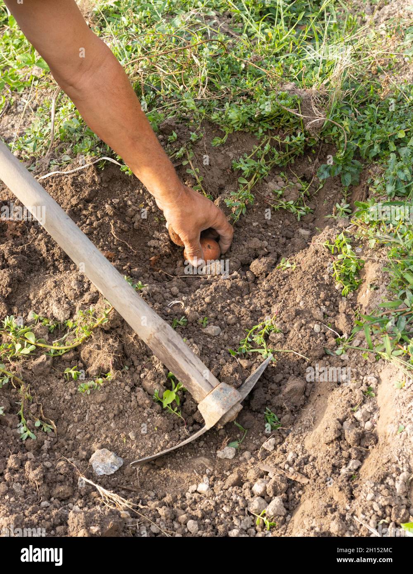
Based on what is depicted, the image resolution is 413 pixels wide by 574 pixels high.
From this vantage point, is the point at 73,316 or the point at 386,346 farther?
the point at 73,316

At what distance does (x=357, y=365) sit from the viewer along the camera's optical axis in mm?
2486

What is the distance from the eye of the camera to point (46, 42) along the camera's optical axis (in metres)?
2.34

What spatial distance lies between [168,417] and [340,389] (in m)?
0.83

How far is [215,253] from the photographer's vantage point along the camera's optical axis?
3.10 m

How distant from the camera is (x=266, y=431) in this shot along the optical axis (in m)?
2.45

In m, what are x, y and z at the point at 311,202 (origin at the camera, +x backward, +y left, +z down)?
(-3.25, -0.65, -0.53)

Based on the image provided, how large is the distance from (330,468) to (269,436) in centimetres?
33

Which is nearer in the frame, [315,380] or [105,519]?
[105,519]

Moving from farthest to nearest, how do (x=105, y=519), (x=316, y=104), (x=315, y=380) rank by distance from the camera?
(x=316, y=104), (x=315, y=380), (x=105, y=519)

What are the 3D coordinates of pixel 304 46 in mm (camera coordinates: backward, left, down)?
(-3637, -680, -1672)

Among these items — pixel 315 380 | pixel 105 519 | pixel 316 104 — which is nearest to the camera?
pixel 105 519

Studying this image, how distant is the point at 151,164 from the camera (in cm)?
272

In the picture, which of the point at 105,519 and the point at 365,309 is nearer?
the point at 105,519

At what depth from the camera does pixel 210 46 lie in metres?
3.63

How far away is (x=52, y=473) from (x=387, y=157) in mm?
2451

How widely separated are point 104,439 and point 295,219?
1717 millimetres

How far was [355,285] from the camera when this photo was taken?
275cm

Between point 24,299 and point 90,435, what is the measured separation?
2.91 ft

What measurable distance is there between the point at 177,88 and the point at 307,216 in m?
1.26

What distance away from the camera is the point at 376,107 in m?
3.24

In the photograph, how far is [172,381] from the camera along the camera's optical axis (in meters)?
2.58

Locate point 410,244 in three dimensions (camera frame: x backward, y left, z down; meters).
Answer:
(-2.56, -1.00, -0.21)
